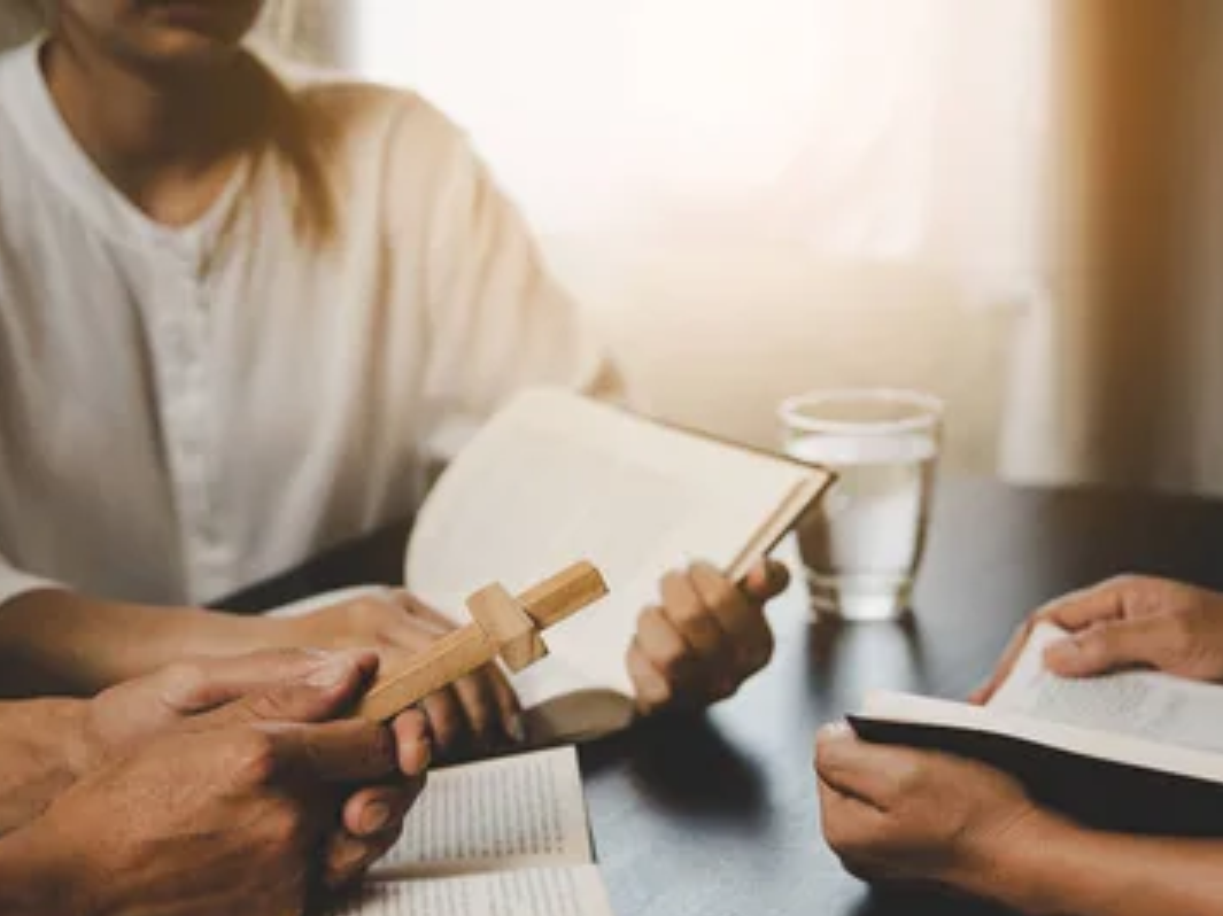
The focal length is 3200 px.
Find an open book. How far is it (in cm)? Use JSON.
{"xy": [1204, 755], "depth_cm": 108.5}
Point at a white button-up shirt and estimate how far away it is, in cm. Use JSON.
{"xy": [129, 359], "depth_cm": 157.3}
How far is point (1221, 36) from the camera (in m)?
2.05
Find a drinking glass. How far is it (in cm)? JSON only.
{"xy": [866, 497], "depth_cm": 144.5}
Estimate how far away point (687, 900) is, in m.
1.16
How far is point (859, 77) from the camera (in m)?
2.10
